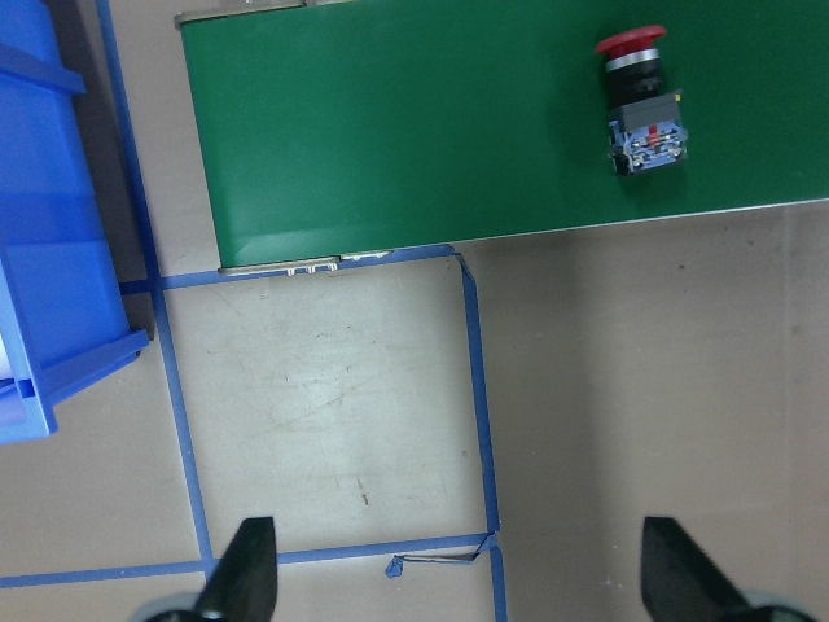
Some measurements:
* **the red round-topped button alignment move from the gripper axis:** Right 11 centimetres and up 19 centimetres
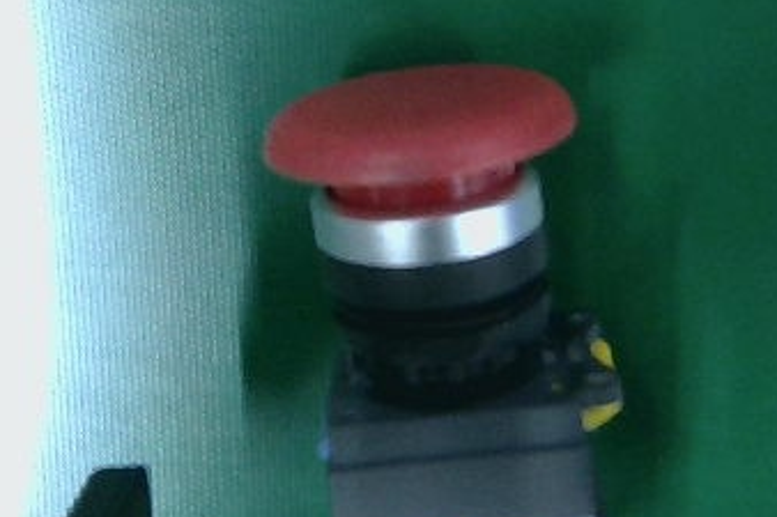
* **the red round-topped button alignment move from the gripper axis:** Left 1 centimetre and up 6 centimetres
